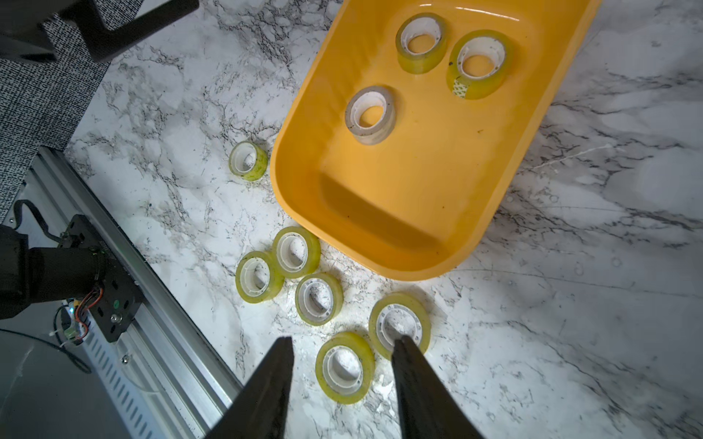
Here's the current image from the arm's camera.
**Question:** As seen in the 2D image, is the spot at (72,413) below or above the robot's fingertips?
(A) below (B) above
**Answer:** A

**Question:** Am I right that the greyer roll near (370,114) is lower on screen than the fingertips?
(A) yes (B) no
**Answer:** B

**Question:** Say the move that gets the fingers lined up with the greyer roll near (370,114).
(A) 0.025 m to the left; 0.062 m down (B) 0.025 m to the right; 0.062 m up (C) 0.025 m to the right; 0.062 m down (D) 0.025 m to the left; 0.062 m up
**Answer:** B

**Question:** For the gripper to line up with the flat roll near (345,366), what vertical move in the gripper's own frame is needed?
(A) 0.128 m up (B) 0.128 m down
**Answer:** B

